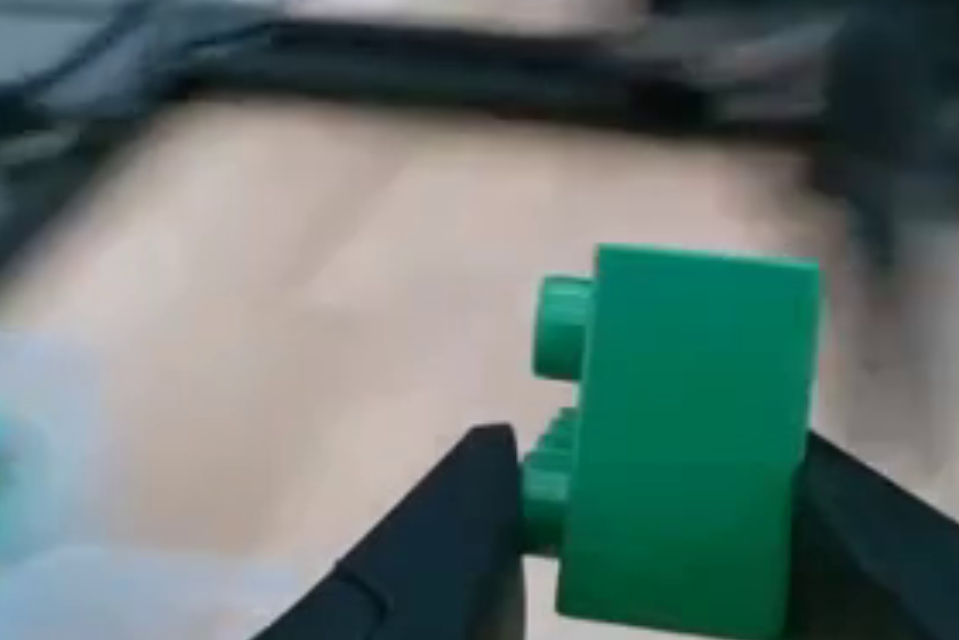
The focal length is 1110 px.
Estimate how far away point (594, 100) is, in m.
0.544
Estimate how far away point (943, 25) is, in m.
0.204
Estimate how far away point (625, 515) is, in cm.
9.1
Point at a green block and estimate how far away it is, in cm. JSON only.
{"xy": [679, 340], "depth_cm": 9.2}
